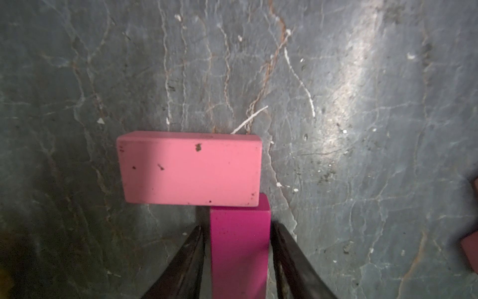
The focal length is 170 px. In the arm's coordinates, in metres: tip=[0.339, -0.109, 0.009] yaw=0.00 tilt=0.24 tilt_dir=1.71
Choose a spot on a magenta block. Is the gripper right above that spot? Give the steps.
Magenta block: at (239, 246)
Going straight down, the gripper lands at: (238, 237)
Error right in the image ≈ 0.001 m
Error up in the image ≈ 0.008 m (measured parallel to the ground, though from here the point appears below the landing spot)
Image right, in the arm's axes = (cos(yaw), sin(yaw)) = (cos(0.00), sin(0.00)) = (1.000, 0.000)
Image up, in the arm's axes = (-sin(yaw), cos(yaw)) = (0.000, 1.000)
Move = error right × image right + error up × image up = 0.001 × (1.000, 0.000) + 0.008 × (0.000, 1.000) = (0.001, 0.008) m
Target = tip + move = (0.339, -0.109) + (0.001, 0.008) = (0.340, -0.101) m
Length of the move = √(0.001² + 0.008²) = 0.008 m
Lined up (within 0.02 m)? 0.008 < 0.02, so yes
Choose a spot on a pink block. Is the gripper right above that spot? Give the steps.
Pink block: at (191, 168)
Going straight down, the gripper lands at: (238, 237)
Error right in the image ≈ -0.019 m
Error up in the image ≈ 0.045 m
Image right, in the arm's axes = (cos(yaw), sin(yaw)) = (cos(0.00), sin(0.00)) = (1.000, 0.000)
Image up, in the arm's axes = (-sin(yaw), cos(yaw)) = (0.000, 1.000)
Move = error right × image right + error up × image up = -0.019 × (1.000, 0.000) + 0.045 × (0.000, 1.000) = (-0.019, 0.045) m
Target = tip + move = (0.339, -0.109) + (-0.019, 0.045) = (0.320, -0.064) m
Length of the move = √((-0.019)² + 0.045²) = 0.049 m
Lined up (within 0.02 m)? 0.049 ≥ 0.02, so no
